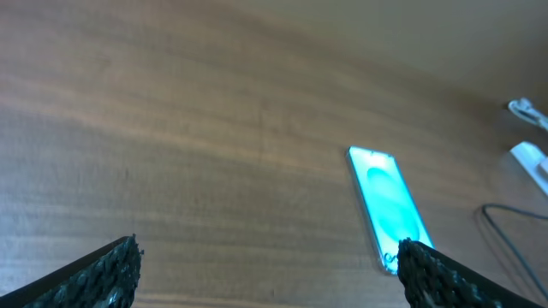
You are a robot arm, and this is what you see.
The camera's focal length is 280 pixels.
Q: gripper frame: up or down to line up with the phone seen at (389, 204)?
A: Move the gripper down.
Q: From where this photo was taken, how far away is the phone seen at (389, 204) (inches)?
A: Around 11.5in.
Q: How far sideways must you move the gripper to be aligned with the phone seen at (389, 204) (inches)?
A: 4.7in right, roughly.
